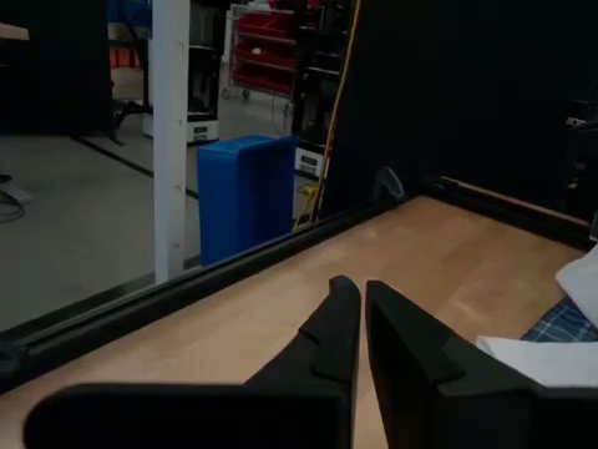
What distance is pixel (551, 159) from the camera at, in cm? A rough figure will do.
approx. 109 cm

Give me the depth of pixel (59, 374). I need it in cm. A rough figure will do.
approx. 29 cm

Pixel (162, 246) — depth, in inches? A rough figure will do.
approx. 20 in

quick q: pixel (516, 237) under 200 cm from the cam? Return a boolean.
true

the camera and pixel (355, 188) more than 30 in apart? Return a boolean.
true

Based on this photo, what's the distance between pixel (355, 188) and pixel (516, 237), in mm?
approx. 975 mm

